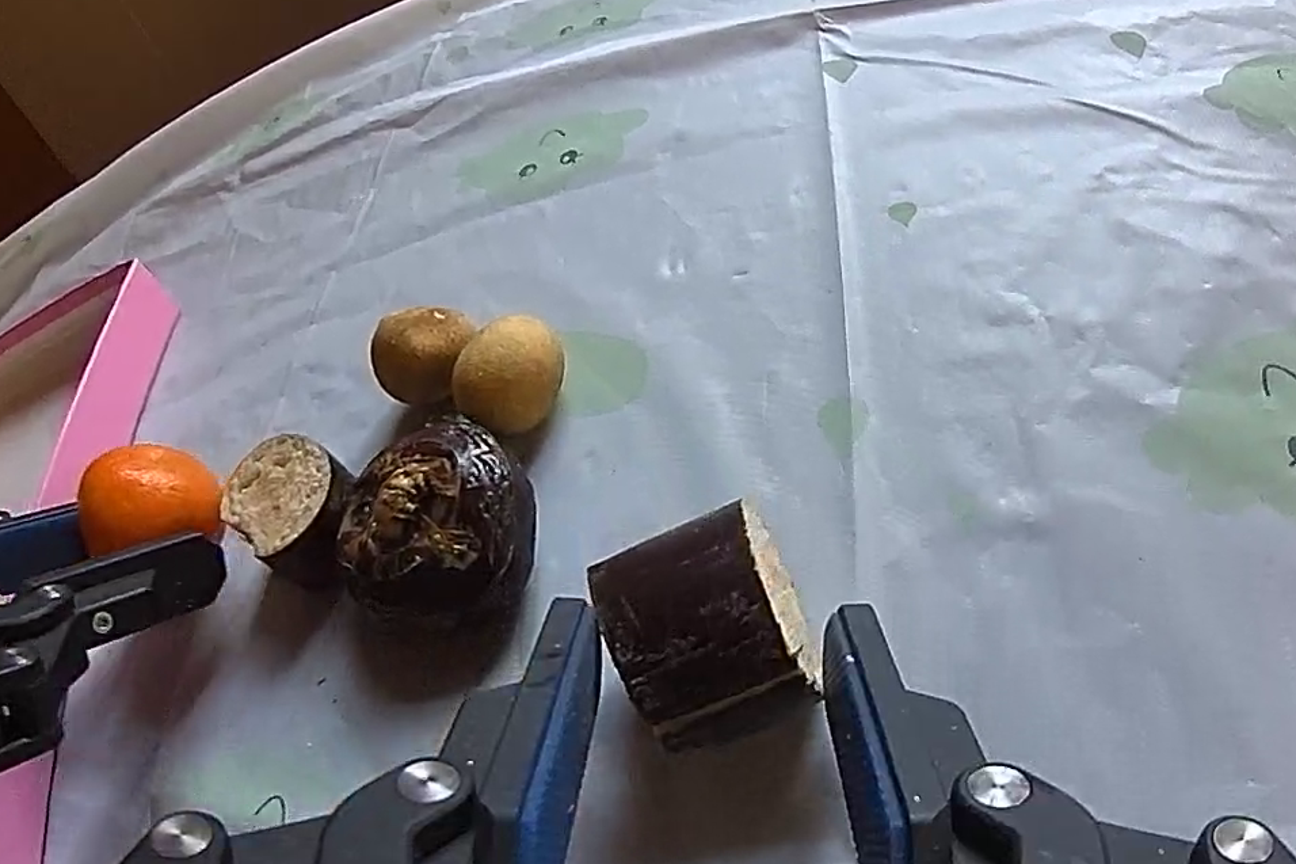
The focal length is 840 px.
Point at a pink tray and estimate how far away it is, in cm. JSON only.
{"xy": [3, 434], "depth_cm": 27.7}
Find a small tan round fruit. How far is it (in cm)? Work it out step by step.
Position in the image: (507, 380)
Opposite edges: (466, 344), (554, 399)
Apparent size = sqrt((554 - 466)^2 + (399 - 344)^2) = 104 px
Actual size: about 2.4 cm
Distance = focal length * actual size / apparent size = 840 * 2.4 / 104 = 19.4 cm
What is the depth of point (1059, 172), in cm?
19.2
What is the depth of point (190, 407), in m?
0.242
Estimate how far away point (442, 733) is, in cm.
14.9
